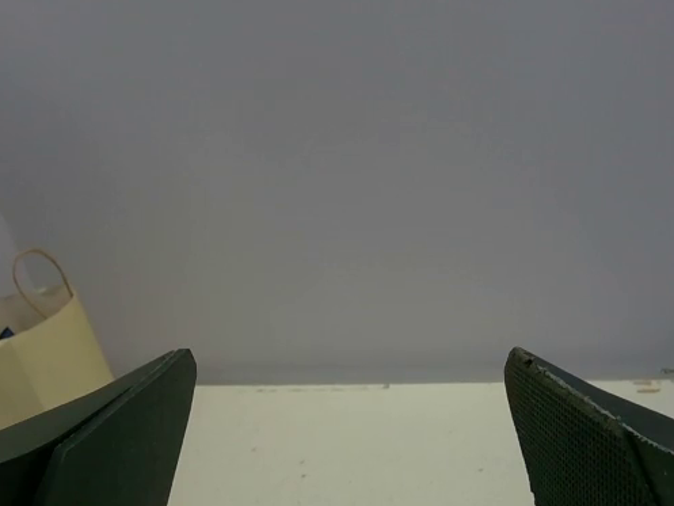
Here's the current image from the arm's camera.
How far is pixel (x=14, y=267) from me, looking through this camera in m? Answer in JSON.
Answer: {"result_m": 1.029}
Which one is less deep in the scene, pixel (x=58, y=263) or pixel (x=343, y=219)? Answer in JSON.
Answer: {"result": "pixel (x=343, y=219)"}
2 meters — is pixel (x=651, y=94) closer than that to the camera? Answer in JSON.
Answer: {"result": true}
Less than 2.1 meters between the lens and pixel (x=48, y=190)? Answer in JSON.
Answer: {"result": true}
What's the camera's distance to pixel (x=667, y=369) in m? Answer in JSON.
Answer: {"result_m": 0.810}
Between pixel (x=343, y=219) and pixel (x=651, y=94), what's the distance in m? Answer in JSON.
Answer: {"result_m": 0.450}
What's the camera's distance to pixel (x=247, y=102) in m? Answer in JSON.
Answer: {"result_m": 0.806}
